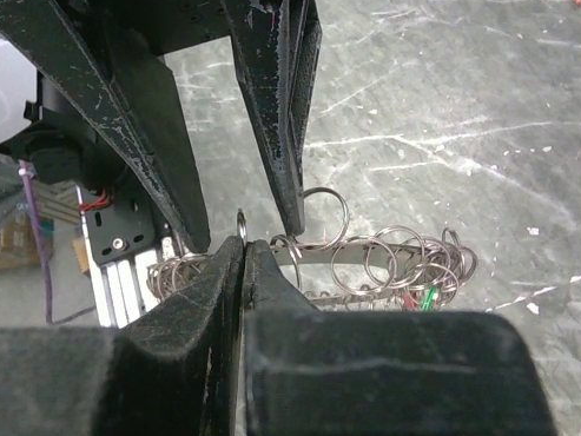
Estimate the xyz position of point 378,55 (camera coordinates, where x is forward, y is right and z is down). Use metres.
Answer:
(0.437, 0.084, -0.154)

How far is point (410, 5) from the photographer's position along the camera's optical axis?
442 millimetres

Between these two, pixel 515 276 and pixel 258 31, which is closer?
pixel 258 31

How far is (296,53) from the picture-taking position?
136 millimetres

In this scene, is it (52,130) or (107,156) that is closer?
(52,130)

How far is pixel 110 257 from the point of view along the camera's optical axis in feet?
1.431

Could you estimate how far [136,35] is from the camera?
6.06 inches

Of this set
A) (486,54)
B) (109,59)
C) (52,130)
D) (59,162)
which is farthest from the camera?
(486,54)

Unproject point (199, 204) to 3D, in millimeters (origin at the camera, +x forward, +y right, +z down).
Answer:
(163, -32, -5)

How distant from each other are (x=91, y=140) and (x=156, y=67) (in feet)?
0.762

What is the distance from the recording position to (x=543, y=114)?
39.3 centimetres

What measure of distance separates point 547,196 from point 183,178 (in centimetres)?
32.9

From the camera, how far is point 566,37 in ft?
1.322

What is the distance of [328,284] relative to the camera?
0.399m

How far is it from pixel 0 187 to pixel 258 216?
0.881 m

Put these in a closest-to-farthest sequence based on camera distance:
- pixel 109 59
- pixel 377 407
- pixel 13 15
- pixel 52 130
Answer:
pixel 377 407 < pixel 13 15 < pixel 109 59 < pixel 52 130

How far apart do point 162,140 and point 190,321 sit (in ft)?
0.261

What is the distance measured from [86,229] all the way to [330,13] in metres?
0.326

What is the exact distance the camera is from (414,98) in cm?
42.0

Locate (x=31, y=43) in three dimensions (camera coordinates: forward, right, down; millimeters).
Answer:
(110, -65, -44)

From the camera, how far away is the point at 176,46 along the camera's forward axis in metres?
0.172

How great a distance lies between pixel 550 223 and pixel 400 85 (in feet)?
0.562

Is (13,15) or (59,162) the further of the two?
(59,162)
